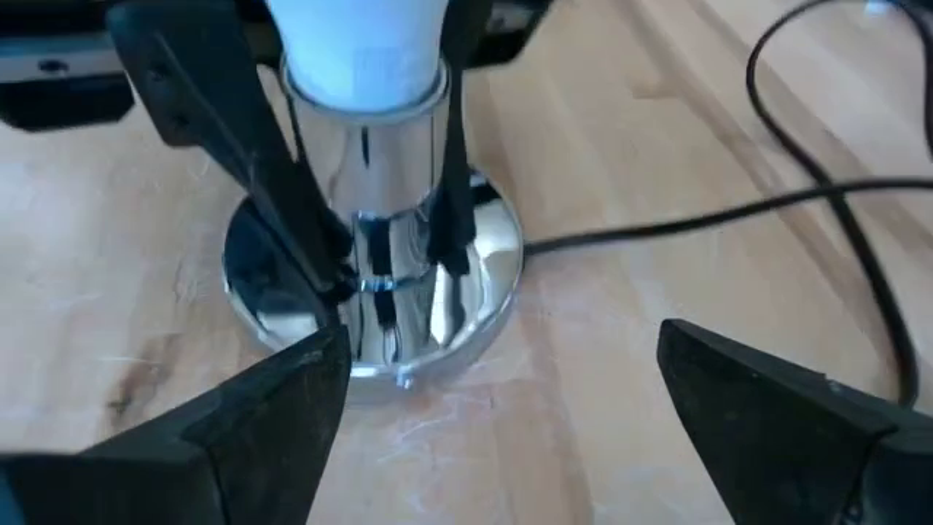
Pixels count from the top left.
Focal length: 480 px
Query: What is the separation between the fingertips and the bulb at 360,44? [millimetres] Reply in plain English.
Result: 70 mm in a straight line.
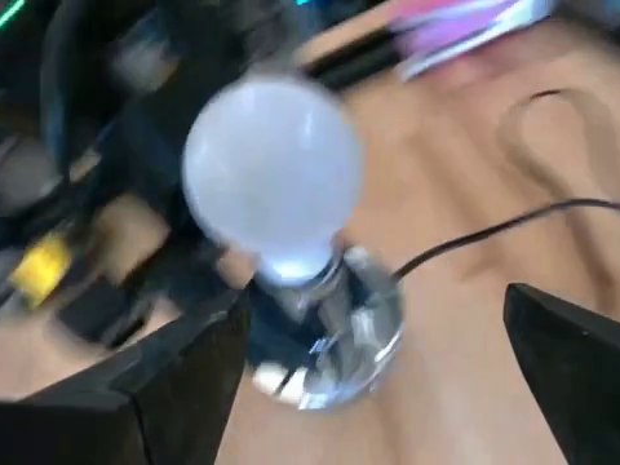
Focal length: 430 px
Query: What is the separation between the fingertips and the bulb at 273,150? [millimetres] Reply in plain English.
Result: 57 mm in a straight line.
